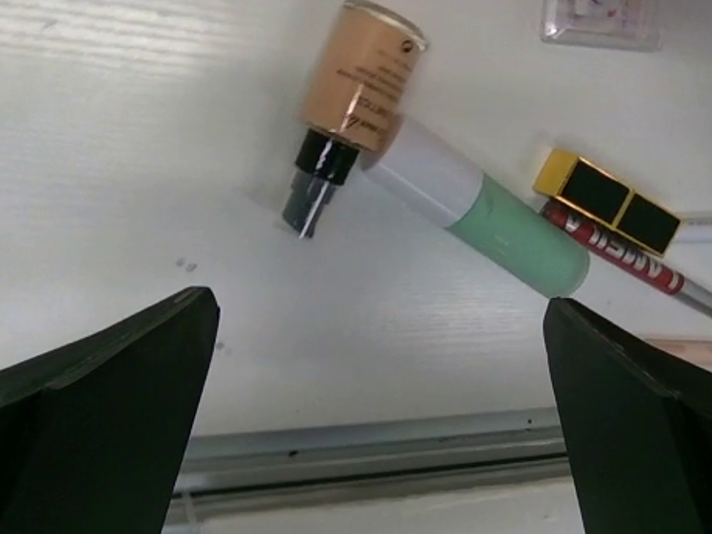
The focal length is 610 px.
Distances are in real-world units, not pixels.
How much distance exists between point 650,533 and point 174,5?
236mm

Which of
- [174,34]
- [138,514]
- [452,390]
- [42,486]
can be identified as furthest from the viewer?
[452,390]

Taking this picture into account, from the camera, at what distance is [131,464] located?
11.2cm

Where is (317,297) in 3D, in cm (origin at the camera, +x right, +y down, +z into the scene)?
(-1.7, 1.4, 28.5)

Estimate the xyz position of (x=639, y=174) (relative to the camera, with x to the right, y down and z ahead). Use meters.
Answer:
(0.148, -0.048, 0.305)

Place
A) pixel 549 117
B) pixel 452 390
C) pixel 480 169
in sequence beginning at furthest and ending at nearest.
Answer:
pixel 452 390 > pixel 549 117 > pixel 480 169

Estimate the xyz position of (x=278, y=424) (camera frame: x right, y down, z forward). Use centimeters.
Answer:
(-3.7, 7.6, 30.1)

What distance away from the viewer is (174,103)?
9.78 inches

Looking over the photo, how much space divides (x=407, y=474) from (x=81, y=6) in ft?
0.888

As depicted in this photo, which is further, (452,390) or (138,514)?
(452,390)

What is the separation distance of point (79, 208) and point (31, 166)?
2.3 cm

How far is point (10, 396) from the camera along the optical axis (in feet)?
0.280

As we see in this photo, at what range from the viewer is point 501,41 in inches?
10.59

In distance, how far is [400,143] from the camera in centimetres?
24.5

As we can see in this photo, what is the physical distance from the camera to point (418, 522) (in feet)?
1.073

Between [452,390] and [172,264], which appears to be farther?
[452,390]

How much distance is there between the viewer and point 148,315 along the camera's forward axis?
0.127 metres

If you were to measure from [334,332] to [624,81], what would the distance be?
0.617 feet

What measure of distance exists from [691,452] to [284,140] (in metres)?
0.216

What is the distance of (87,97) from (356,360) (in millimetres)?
164

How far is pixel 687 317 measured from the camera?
33.8 cm

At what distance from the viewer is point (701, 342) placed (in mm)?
344

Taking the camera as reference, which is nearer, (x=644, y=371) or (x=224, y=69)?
(x=644, y=371)
